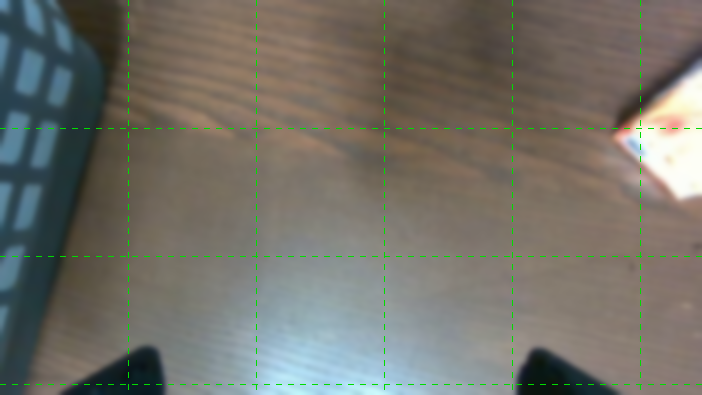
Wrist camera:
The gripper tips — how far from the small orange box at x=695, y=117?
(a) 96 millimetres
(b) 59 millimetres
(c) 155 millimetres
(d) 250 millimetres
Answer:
d
